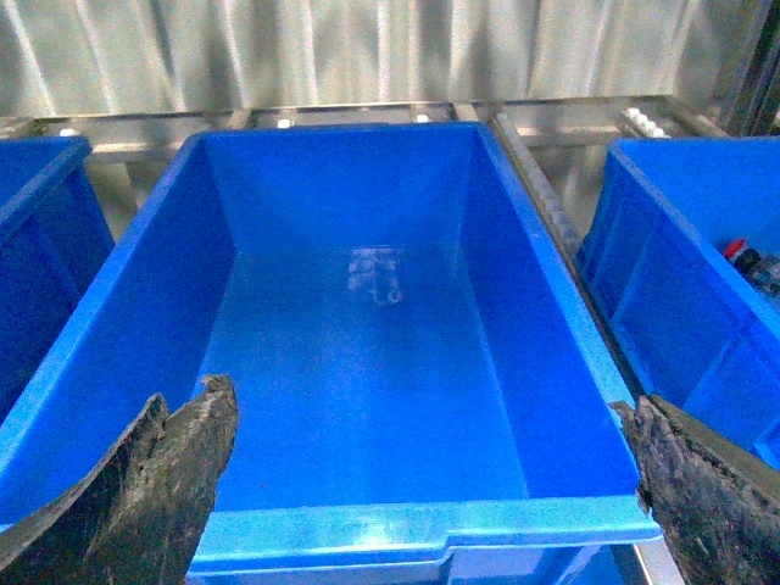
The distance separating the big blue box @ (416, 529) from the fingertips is 14.6 centimeters.
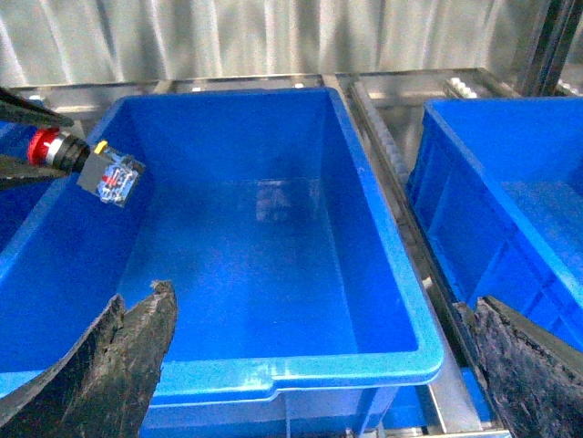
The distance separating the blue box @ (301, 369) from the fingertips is 15.1 centimeters.
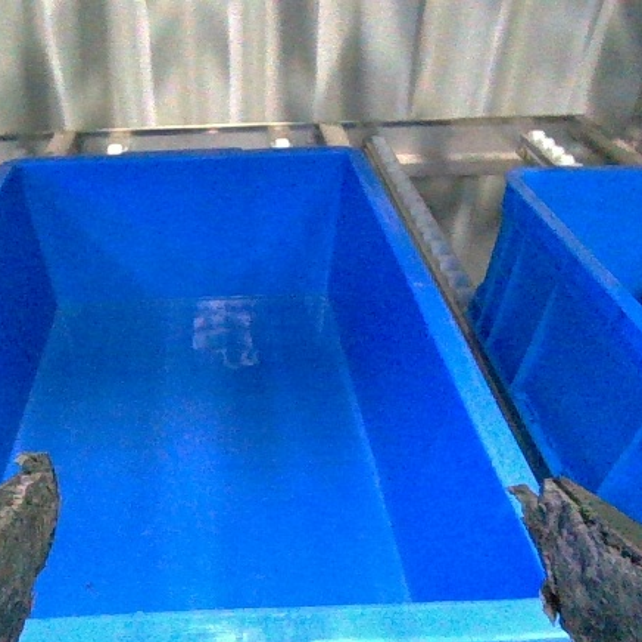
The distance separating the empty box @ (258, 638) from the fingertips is 14.6 centimeters.
